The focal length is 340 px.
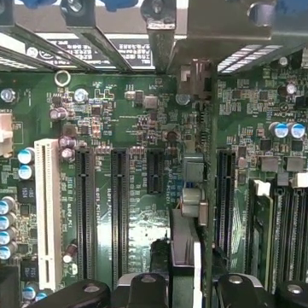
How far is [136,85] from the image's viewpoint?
0.19m

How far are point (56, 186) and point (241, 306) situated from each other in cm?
13.6

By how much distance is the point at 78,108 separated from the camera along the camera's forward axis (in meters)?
0.20

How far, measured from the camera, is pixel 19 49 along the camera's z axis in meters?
0.13

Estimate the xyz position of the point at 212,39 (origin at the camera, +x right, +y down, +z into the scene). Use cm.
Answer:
(1.6, -3.1, 9.0)

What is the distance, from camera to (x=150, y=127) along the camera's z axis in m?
0.20

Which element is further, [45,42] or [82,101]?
[82,101]

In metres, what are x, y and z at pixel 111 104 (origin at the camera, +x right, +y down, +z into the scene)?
(-0.024, -0.029, 0.195)

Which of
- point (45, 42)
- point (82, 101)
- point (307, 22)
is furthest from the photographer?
point (82, 101)

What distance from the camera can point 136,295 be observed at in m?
0.10

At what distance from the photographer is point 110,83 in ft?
0.64

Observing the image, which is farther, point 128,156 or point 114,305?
point 128,156

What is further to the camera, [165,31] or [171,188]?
[171,188]

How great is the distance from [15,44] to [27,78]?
0.07m

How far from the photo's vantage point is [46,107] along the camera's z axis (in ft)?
0.65

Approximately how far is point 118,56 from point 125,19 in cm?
5.1

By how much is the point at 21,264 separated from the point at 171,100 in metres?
0.13

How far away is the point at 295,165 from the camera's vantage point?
194mm

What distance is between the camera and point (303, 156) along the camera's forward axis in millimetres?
195

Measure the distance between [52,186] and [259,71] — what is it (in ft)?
0.44

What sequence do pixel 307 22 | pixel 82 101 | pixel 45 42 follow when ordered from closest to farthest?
1. pixel 307 22
2. pixel 45 42
3. pixel 82 101

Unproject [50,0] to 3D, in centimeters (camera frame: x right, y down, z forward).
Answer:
(-2.4, -3.6, 7.9)

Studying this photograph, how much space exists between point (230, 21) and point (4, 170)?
165 mm
